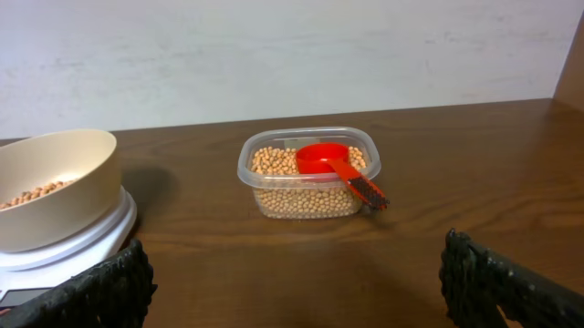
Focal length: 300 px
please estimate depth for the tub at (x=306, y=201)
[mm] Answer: 328
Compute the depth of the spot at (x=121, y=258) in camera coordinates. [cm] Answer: 8.5
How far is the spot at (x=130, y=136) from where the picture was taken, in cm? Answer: 59.5
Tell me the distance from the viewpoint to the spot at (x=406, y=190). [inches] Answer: 15.2
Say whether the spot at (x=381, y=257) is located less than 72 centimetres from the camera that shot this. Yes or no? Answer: Yes.
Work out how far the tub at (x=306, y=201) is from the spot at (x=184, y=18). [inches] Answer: 16.0
